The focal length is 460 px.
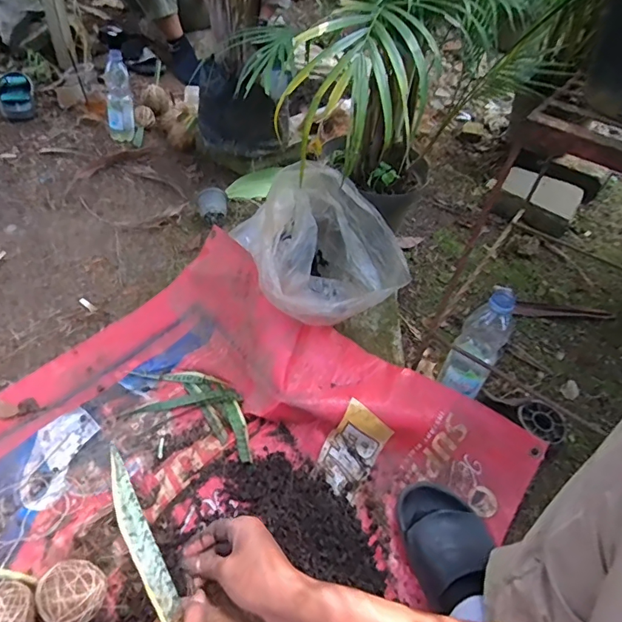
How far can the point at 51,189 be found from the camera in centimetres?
112.1

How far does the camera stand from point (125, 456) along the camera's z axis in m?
0.676

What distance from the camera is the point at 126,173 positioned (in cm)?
118.0

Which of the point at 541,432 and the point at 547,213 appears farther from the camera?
the point at 547,213

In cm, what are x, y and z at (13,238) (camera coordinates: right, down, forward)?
(-66.2, -16.3, 98.4)

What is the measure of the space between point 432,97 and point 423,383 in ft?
5.019

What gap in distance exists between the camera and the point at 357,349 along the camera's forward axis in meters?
0.764

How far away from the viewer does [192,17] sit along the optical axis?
1.627 metres

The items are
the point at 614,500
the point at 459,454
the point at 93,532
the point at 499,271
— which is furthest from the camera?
the point at 499,271

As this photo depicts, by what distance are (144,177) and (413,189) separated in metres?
0.705

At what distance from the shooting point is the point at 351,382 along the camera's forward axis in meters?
0.731

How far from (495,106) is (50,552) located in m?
1.889

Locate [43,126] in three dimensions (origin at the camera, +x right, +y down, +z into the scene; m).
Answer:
(-0.794, -0.548, 1.292)

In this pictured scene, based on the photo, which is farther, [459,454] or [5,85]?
[5,85]

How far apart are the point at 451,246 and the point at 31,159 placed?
113.4 centimetres

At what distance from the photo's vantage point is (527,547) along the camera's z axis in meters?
0.500

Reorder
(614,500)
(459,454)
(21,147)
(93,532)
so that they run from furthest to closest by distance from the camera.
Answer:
(21,147) > (459,454) > (93,532) > (614,500)

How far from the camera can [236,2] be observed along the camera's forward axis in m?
0.996

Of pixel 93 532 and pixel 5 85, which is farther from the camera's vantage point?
pixel 5 85

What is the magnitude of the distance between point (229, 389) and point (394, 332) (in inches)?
11.69

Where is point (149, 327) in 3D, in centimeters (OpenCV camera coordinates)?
(-30.3, 2.9, 85.2)

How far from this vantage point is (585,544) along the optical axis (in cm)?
42.7

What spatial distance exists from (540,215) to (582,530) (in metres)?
0.977
